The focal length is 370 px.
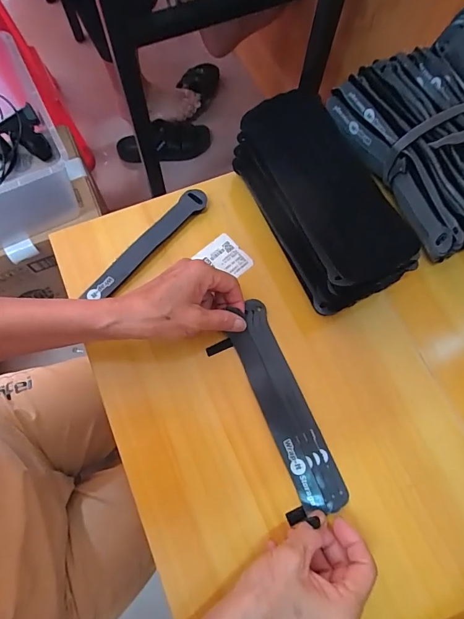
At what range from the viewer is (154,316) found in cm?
30.1

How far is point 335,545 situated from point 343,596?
49mm

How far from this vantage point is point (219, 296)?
1.186 feet

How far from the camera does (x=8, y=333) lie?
0.966 ft

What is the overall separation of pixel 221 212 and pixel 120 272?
5.31 inches

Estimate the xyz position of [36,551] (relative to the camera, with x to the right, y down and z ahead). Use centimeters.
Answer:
(-17.7, 21.8, 33.6)

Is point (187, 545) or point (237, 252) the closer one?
point (187, 545)

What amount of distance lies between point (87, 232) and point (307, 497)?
0.339m

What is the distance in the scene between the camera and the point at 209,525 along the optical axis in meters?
0.318

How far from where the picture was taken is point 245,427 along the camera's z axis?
34.3cm

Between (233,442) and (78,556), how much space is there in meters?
0.214

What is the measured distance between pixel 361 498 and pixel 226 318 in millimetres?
196

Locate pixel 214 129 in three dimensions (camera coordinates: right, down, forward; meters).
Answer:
(-0.050, -0.529, 1.096)

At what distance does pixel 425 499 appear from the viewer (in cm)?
32.8

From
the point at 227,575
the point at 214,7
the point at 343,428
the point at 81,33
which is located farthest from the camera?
the point at 81,33

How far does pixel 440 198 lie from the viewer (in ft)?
1.130

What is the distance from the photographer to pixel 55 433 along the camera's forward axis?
16.49 inches

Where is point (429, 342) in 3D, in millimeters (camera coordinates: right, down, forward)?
(208, 35, 393)

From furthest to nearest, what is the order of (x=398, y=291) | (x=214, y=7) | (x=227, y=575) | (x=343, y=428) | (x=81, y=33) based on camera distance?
(x=81, y=33) → (x=214, y=7) → (x=398, y=291) → (x=343, y=428) → (x=227, y=575)

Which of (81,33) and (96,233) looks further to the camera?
(81,33)

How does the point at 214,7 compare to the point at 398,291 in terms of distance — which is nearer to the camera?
the point at 398,291

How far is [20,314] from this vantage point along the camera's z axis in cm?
29.4

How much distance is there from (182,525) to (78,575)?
5.97 inches
